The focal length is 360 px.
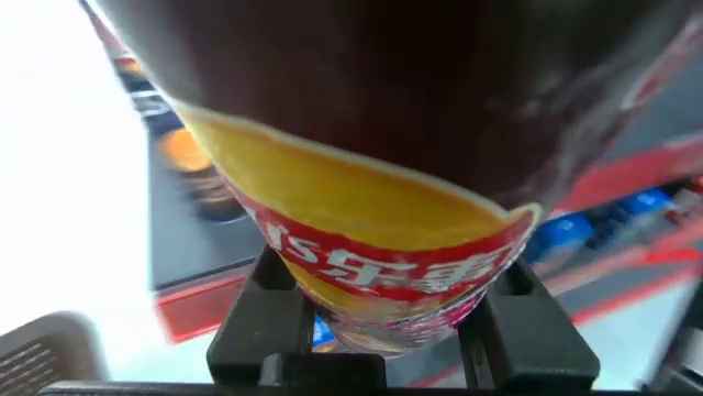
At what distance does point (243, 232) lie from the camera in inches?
10.94

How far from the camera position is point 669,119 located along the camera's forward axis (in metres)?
0.435

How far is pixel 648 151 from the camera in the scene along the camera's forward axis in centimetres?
39.5

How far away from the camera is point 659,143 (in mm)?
404
